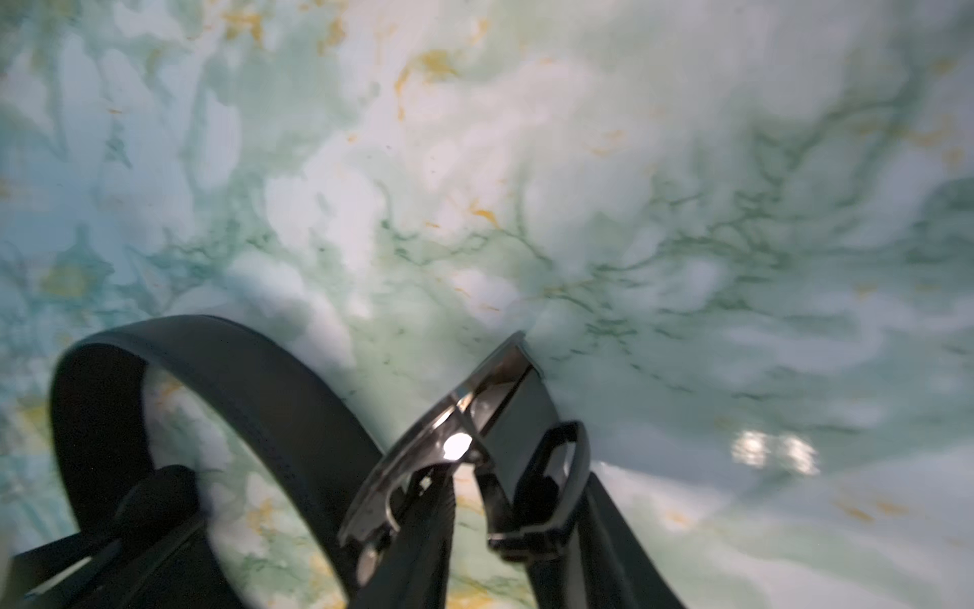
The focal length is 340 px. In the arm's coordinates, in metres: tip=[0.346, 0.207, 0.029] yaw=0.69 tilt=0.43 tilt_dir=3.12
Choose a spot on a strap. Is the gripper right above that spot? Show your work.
Strap: pixel (275, 402)
Where the gripper would land: (505, 492)
Offset right in the image ≈ -0.086 m
Offset up in the image ≈ 0.010 m
Image right, in the arm's axes = (cos(yaw), sin(yaw)) = (cos(0.69), sin(0.69)) = (0.771, 0.637)
Image up, in the arm's axes = (-sin(yaw), cos(yaw)) = (-0.637, 0.771)
Move = offset right * image right + offset up * image up = -0.086 * (0.771, 0.637) + 0.010 * (-0.637, 0.771) = (-0.073, -0.047) m
Target = tip + move = (0.346, 0.207) + (-0.073, -0.047) = (0.273, 0.160) m
Distance to move = sqrt((-0.073)^2 + (-0.047)^2) = 0.087 m
Lined up (within 0.02 m)? 0.087 >= 0.02, so no
